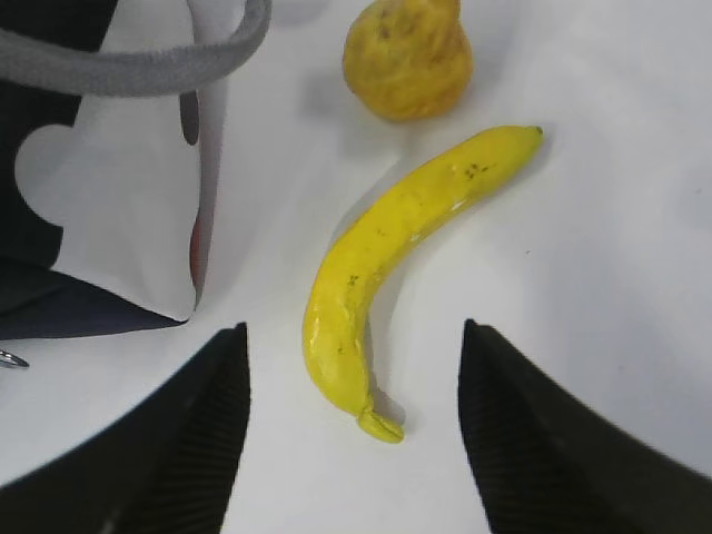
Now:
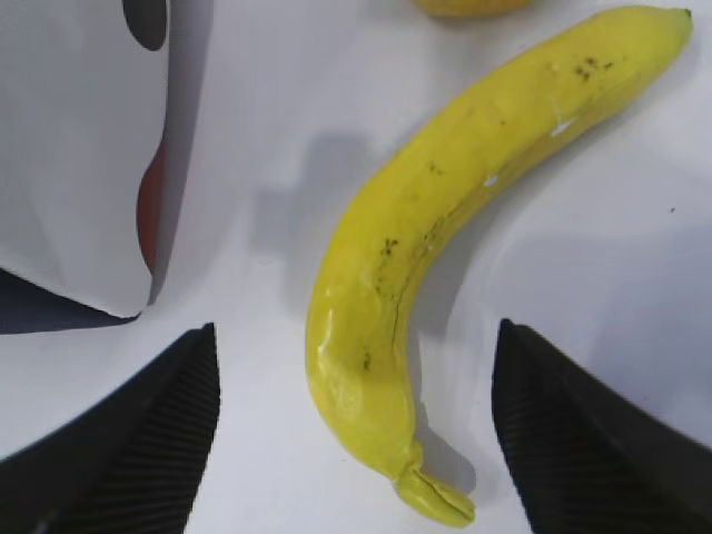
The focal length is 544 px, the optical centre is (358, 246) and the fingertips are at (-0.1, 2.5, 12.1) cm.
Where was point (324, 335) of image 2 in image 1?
[313, 333]
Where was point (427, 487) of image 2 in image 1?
[376, 421]
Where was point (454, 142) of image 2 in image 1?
[391, 216]
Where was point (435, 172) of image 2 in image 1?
[380, 234]
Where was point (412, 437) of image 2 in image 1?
[366, 392]
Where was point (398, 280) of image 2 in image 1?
[358, 299]
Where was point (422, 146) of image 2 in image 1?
[372, 218]
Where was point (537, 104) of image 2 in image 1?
[442, 192]
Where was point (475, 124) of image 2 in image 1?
[404, 204]
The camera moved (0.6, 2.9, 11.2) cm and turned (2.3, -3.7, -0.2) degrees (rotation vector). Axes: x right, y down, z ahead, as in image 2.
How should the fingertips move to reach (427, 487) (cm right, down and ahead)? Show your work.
In image 1: (376, 421)
Lens distortion: small
With the camera's turn undone = (376, 421) rotated by (-2.3, 3.7, 0.2) degrees = (411, 446)
Shift in y = 446 - 487 = -41 px
Pixels from centre = 446 - 246 = 200 px
Depth = (focal length * move down - pixels from centre * move ahead) / shift = (544 * 2.9 - 200 * 11.2) / (-41) = (1577.6 - 2240) / (-41) = -662.4 / (-41) = 16.2 cm
Right of the camera = (x - centre x) * depth / focal length = (427 - 358) * 16.2 / 544 = 2.1 cm
Down from the camera = (y - centre y) * depth / focal length = (487 - 246) * 16.2 / 544 = 7.2 cm
Offset = (right, down, depth) - fingertips = (2.1, 7.2, 16.2) - (-0.1, 2.5, 12.1) = (2.2, 4.7, 4.1) cm
Would closing now pinch that exact spot? no
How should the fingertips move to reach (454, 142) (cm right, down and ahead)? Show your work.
In image 1: (391, 216)
Lens distortion: small
With the camera's turn undone = (391, 216) rotated by (-2.3, 3.7, 0.2) degrees = (426, 238)
Shift in y = 238 - 142 = 96 px
Pixels from centre = 238 - 246 = -8 px
Depth = (focal length * move down - pixels from centre * move ahead) / shift = (544 * 2.9 - (-8) * 11.2) / 96 = (1577.6 - (-89.6)) / 96 = 1667.2 / 96 = 17.4 cm
Right of the camera = (x - centre x) * depth / focal length = (454 - 358) * 17.4 / 544 = 3.1 cm
Down from the camera = (y - centre y) * depth / focal length = (142 - 246) * 17.4 / 544 = -3.3 cm
Offset = (right, down, depth) - fingertips = (3.1, -3.3, 17.4) - (-0.1, 2.5, 12.1) = (3.2, -5.8, 5.3) cm
Would closing now pinch that exact spot? no
